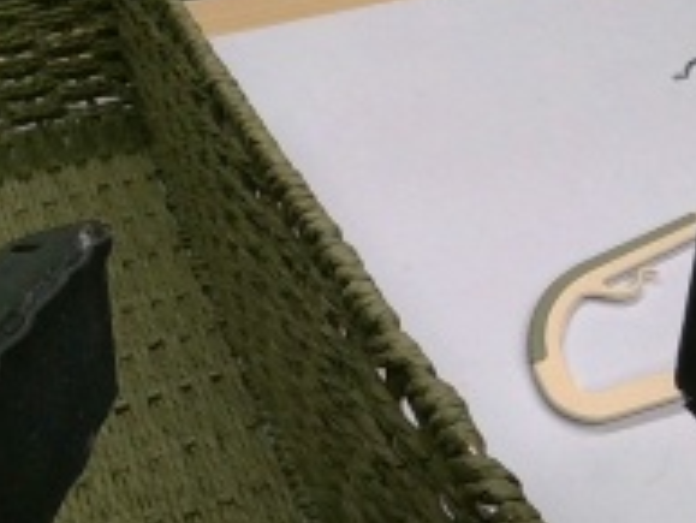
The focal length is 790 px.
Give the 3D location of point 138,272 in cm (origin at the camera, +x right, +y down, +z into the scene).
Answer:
(-8.5, 0.4, 31.7)

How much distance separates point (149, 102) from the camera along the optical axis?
33.7cm

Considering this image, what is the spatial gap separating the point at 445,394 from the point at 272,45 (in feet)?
1.251

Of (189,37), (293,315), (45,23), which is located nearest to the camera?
(293,315)

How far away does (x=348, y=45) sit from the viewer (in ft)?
1.555

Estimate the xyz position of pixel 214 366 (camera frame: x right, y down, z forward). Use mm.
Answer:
(-48, 37, 280)

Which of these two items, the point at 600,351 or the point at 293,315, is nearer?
the point at 293,315

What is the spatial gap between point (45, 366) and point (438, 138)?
13.16 inches

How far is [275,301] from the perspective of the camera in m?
0.205

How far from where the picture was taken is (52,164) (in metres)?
0.372

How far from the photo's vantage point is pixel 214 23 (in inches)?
20.83

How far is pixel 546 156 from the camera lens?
0.389 m

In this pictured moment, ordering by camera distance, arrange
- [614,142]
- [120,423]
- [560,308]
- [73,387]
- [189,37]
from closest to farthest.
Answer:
[73,387], [189,37], [120,423], [560,308], [614,142]

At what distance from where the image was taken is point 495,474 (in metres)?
0.118

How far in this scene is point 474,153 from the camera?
1.279 ft

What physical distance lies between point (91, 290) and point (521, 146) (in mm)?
328

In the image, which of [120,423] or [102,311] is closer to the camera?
[102,311]

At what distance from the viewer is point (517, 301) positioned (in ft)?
1.035

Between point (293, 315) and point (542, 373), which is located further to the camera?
point (542, 373)

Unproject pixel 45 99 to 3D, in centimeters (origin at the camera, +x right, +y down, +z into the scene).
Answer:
(-14.8, -7.9, 38.2)

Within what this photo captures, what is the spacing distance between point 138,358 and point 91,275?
0.641 ft

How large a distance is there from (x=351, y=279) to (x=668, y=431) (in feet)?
0.561

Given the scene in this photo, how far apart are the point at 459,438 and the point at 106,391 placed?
55mm
